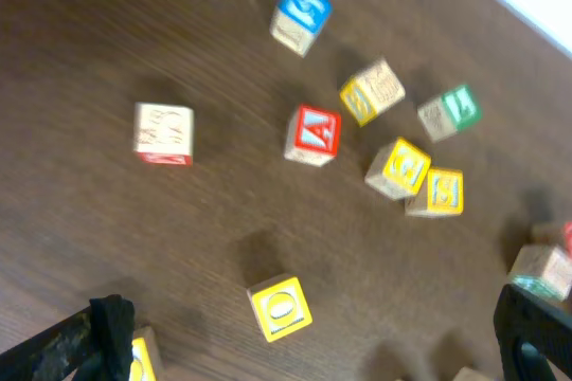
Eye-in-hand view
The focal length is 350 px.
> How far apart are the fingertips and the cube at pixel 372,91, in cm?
It measures 19.5 centimeters.
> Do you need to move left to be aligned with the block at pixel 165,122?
Yes
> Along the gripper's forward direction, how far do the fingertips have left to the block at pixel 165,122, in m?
Still 0.135 meters.
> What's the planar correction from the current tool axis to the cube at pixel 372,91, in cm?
Move 5.1 centimeters to the right and 2.7 centimeters up.
